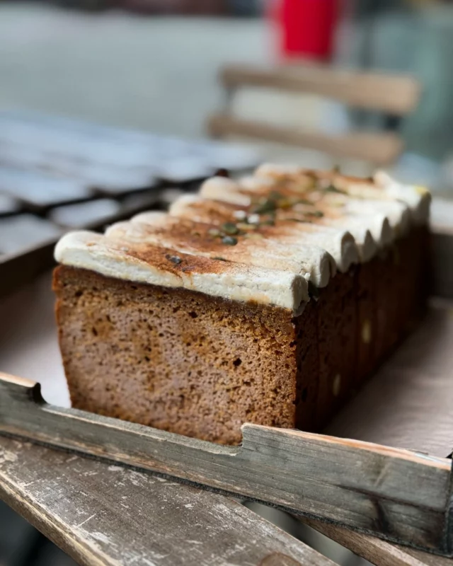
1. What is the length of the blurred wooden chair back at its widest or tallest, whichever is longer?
approximately 38 centimetres
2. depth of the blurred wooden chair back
approximately 199 centimetres
